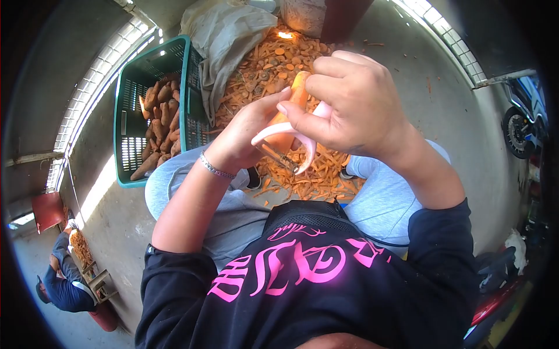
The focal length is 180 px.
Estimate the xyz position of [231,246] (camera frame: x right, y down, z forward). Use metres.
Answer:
(-0.101, 0.148, 0.340)

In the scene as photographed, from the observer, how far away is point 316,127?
14.5 centimetres

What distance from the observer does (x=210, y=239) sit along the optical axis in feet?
1.046

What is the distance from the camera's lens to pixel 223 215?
35.0 cm

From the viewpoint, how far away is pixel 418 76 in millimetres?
657

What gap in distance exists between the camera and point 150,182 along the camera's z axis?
0.290m

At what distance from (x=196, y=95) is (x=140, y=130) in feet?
1.076

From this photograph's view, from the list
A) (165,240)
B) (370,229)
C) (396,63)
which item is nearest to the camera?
(165,240)

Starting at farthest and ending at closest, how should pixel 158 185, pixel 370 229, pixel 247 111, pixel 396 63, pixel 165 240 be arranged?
pixel 396 63 > pixel 370 229 > pixel 158 185 > pixel 165 240 > pixel 247 111

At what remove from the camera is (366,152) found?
0.491 ft

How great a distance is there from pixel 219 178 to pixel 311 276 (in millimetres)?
164

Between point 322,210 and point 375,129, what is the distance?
236 millimetres

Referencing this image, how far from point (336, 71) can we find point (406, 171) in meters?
0.135

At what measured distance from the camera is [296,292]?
166 millimetres

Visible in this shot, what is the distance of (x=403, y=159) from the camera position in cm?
15.5

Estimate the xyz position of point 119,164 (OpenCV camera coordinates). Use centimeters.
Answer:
(-58.6, -3.9, 45.4)

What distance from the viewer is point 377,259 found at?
7.51 inches

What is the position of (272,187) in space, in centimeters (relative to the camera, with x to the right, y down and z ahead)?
(-3.4, 5.2, 74.6)

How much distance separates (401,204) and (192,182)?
14.67 inches

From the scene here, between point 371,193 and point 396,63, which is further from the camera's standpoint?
point 396,63

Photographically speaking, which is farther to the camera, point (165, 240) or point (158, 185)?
point (158, 185)

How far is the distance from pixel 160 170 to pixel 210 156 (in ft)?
0.637
